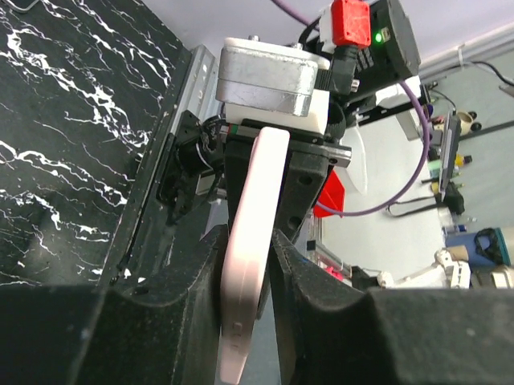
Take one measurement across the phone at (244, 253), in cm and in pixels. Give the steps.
Real size ≈ 1.4 cm
Edges: (226, 250), (267, 258)
Size in pixels = √((267 − 226)² + (258 − 250)²) = 42 px
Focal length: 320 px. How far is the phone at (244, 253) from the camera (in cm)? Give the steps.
Distance from the camera = focal length × real size ÷ size in pixels = 320 × 1.4 ÷ 42 = 10.7 cm
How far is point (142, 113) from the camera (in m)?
0.52
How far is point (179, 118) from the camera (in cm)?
59.0
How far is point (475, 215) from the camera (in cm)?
227.6
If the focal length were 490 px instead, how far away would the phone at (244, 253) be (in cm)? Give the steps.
Distance from the camera = focal length × real size ÷ size in pixels = 490 × 1.4 ÷ 42 = 16.3 cm
